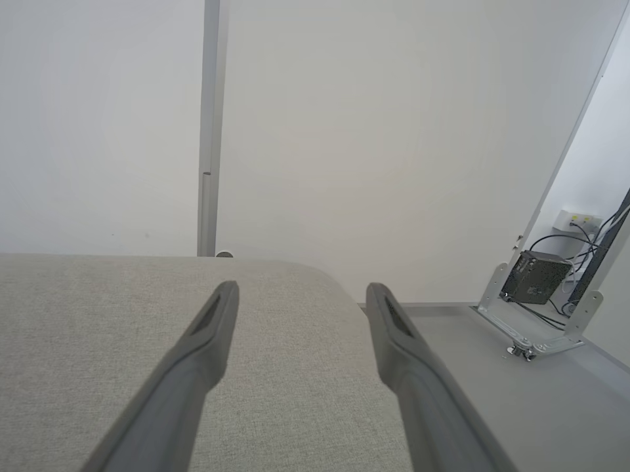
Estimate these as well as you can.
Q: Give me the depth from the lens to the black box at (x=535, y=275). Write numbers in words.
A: one hundred twenty-nine centimetres
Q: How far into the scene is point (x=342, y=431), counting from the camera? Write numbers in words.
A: twenty-eight centimetres
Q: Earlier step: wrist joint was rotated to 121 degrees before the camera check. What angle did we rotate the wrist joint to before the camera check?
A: The wrist joint was rotated to 121 degrees.
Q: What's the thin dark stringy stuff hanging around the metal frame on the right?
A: black cables
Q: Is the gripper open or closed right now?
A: open
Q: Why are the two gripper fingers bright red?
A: They aren't red, both fingers are grey.
